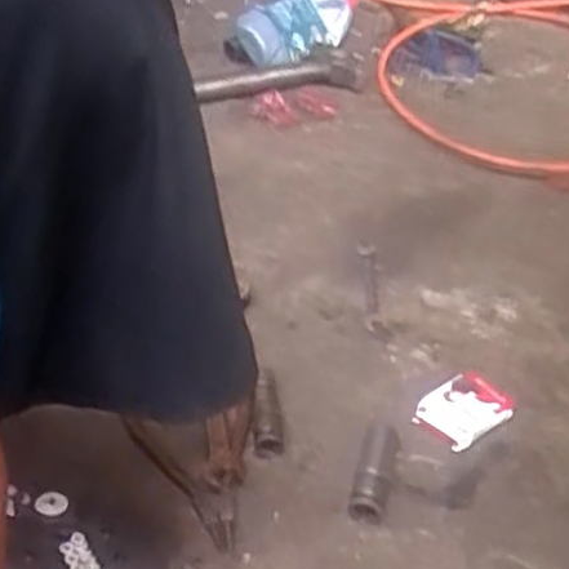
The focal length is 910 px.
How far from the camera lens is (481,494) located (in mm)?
662

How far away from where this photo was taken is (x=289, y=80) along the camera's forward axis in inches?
44.40

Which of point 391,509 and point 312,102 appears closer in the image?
point 391,509

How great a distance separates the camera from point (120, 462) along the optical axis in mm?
669

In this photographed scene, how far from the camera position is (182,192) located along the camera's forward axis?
34.2cm

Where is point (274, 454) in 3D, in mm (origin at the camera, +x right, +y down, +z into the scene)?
(-8, 128, 673)

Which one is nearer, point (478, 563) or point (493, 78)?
point (478, 563)

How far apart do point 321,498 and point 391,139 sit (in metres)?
0.519

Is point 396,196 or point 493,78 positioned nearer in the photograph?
point 396,196

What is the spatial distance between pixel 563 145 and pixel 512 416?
0.382 m

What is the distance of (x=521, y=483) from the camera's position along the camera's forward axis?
26.56 inches

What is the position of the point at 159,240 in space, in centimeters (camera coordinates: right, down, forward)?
(-4.8, -1.7, 34.8)

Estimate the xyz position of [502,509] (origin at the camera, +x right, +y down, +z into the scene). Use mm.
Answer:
(159, 163, 651)

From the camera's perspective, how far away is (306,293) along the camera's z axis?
82.7cm

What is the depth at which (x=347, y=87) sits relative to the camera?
1116 millimetres

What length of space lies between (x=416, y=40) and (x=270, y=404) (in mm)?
744

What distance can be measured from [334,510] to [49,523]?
0.209m

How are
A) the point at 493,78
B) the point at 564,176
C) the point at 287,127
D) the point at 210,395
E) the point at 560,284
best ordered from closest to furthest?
the point at 210,395 < the point at 560,284 < the point at 564,176 < the point at 287,127 < the point at 493,78

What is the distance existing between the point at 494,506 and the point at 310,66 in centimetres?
66.2

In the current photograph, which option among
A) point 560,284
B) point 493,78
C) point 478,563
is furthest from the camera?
point 493,78

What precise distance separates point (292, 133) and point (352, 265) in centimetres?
26.9

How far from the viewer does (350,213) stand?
94.1 cm

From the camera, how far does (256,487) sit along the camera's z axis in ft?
2.177
